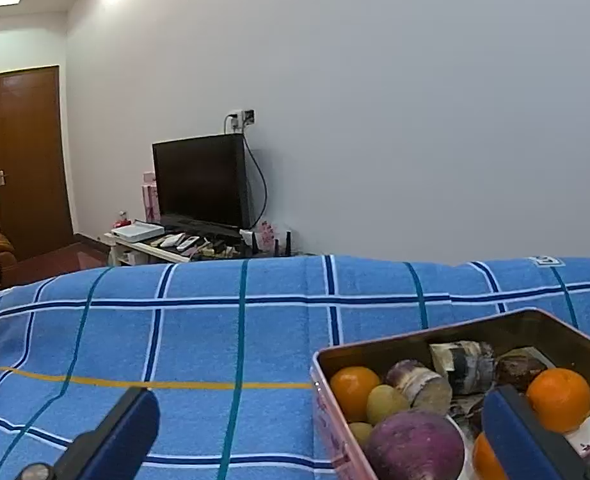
### If you measured from the camera, would the surface at x=129, y=297 or the surface at x=48, y=213 be closer? Reply in plain English.
the surface at x=129, y=297

### In this photo, does the surface at x=429, y=208 lie less than 3m from the point the shot was taken from?
Yes.

### How far does the surface at x=197, y=211 lie from the point of view of this shot? Use m. A rough figure will do. Reply in plain English.
Roughly 2.0m.

### How far back from the surface at x=380, y=22 is the surface at x=247, y=162 along the optical axis? Use m. A rough figure will do. Reply in plain English.
About 0.6m.

### Taking depth into account, what's the distance between the surface at x=73, y=113 and the surface at x=129, y=297? Use m. A rough figure will do. Reply in plain English.
Looks like 4.1m.

